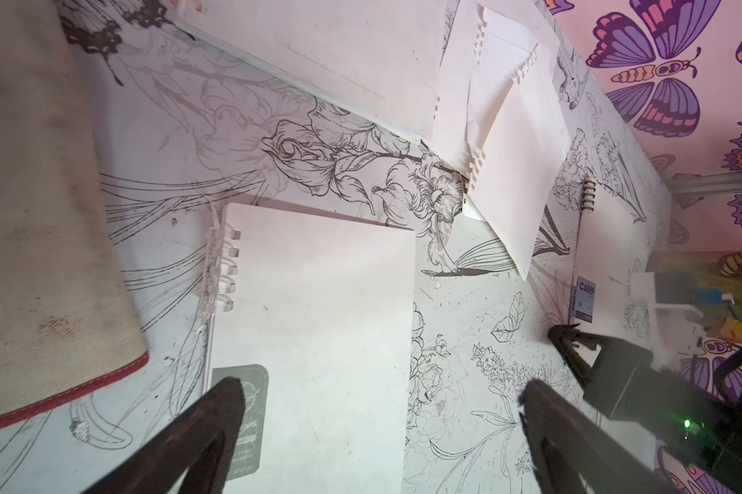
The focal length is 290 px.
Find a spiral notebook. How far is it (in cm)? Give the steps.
Position in the image: (308, 283)
Edge pixels: (207, 347), (410, 355)
Span in the image = √((410 − 207)² + (355 − 347)²) = 203 px
Actual span ≈ 14.4 cm
Depth = focal length × actual span ÷ span in the image = 290 × 14.4 ÷ 203 = 20.6 cm
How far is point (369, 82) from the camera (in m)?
0.219
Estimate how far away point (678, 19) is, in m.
0.384
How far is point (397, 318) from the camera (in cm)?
23.2
